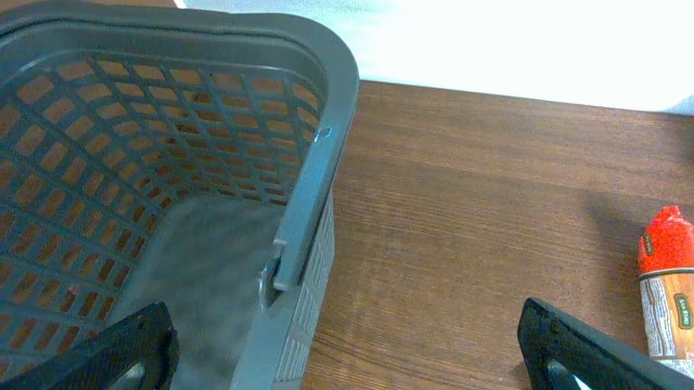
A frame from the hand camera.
Does point (411, 204) appear closer to the camera than point (118, 341) in this picture?
nope
what is distance of point (362, 26) to the camera
No need to be exact.
Roughly 51 cm.
camera to point (396, 195) distance pls
No need to be exact.
I'd say 48 cm.
i need the depth for point (613, 113)
No need to be exact.
Close to 51 cm.
How far is point (118, 341) located from point (396, 195)? No need to be exact.
Somewhere around 42 cm.
Work out how far point (389, 184) is from the camera's viewpoint. No need to be exact.
I'd estimate 49 cm.
How far does the camera sit from point (156, 243)? No need to be exact.
It's roughly 43 cm from the lens.
